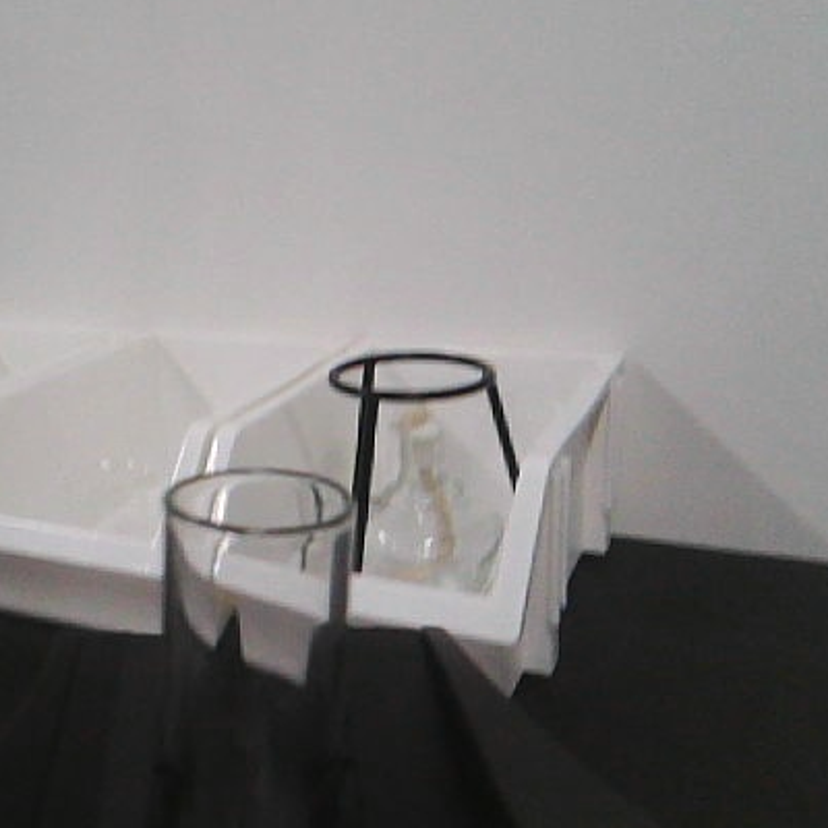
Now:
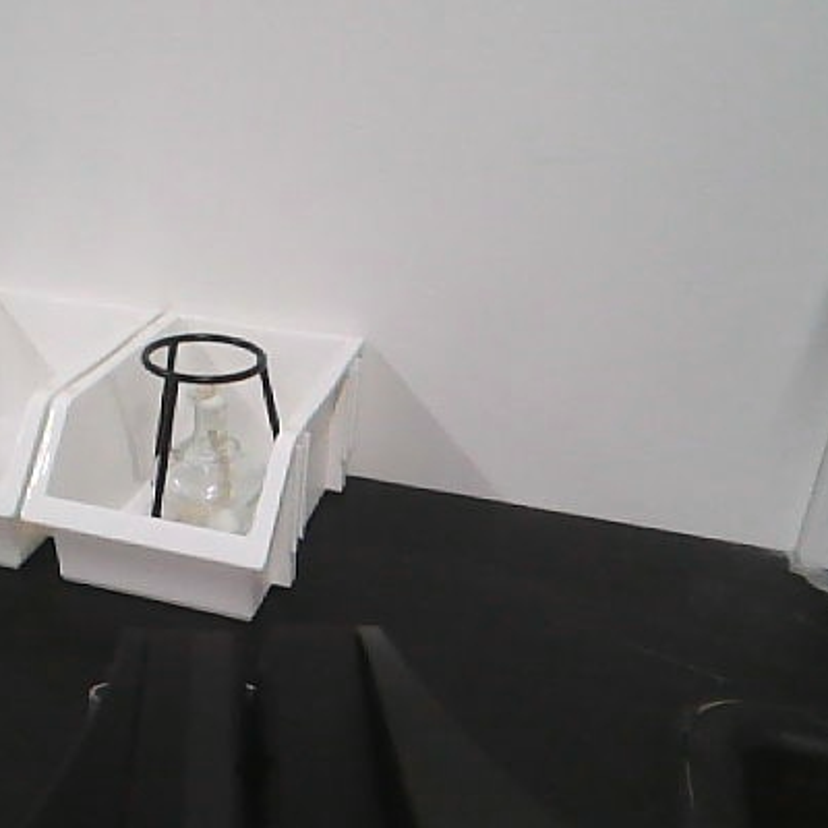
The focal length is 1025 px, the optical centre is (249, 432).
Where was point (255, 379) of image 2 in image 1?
[481, 397]
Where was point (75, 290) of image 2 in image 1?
[249, 324]
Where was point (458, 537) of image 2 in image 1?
[786, 614]
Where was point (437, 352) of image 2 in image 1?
[731, 364]
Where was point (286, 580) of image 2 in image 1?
[545, 666]
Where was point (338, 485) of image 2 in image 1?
[600, 546]
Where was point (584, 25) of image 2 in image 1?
out of view
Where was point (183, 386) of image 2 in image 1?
[385, 408]
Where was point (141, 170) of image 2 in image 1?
[325, 167]
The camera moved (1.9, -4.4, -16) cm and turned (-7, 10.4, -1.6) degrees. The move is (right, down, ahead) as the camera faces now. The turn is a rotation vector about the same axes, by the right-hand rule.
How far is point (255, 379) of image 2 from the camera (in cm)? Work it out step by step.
Same point in image 1: (481, 397)
Lens distortion: small
Without the rotation = (481, 397) rotated by (7, -10.4, 1.6) degrees = (295, 276)
Parallax in y = 276 - 379 = -103 px
Pixels from centre = 276 - 432 = -156 px
Depth = (focal length * move down - pixels from centre * move ahead) / parallax = (1025 * (-4.4) - (-156) * (-16)) / (-103) = (-4510 - 2496) / (-103) = -7006 / (-103) = 68.0 cm
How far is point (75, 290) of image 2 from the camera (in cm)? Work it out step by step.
Same point in image 1: (249, 324)
Lens distortion: small
Without the rotation = (249, 324) rotated by (7, -10.4, 1.6) degrees = (64, 189)
Parallax in y = 189 - 290 = -101 px
Pixels from centre = 189 - 432 = -243 px
Depth = (focal length * move down - pixels from centre * move ahead) / parallax = (1025 * (-4.4) - (-243) * (-16)) / (-101) = (-4510 - 3888) / (-101) = -8398 / (-101) = 83.1 cm
